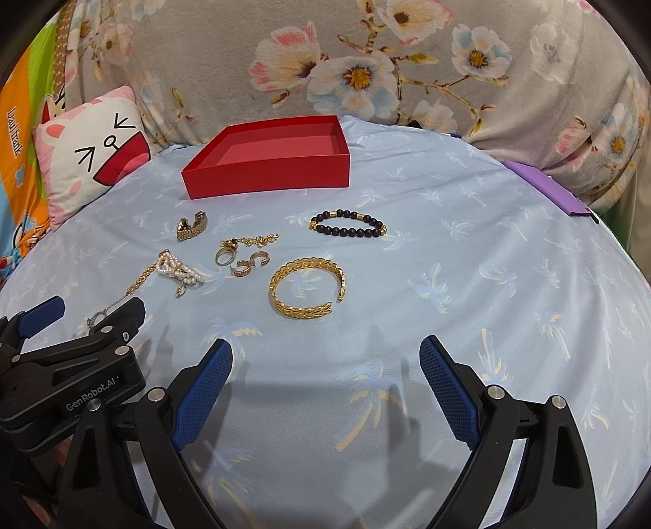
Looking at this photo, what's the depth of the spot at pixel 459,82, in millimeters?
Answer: 418mm
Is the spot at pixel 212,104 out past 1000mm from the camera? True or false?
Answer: false
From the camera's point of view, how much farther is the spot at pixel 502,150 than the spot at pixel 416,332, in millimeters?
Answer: 334mm
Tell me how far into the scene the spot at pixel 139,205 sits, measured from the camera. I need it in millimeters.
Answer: 338mm
